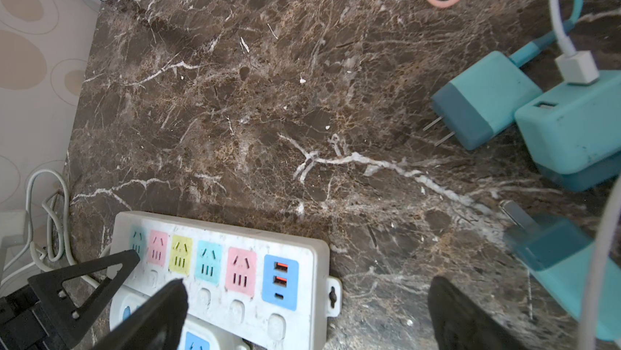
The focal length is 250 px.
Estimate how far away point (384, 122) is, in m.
0.205
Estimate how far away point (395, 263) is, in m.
0.184
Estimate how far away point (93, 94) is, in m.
0.497
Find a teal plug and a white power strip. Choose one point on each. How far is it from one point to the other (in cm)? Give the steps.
Teal plug: at (583, 126), depth: about 11.8 cm
White power strip: at (260, 286), depth: about 20.1 cm
Offset across the image: about 20.7 cm
Depth offset = 20.1 - 11.8 = 8.3 cm
Total distance = sqrt(offset across the image^2 + depth offset^2) = sqrt(20.7^2 + 8.3^2) = 22.3 cm
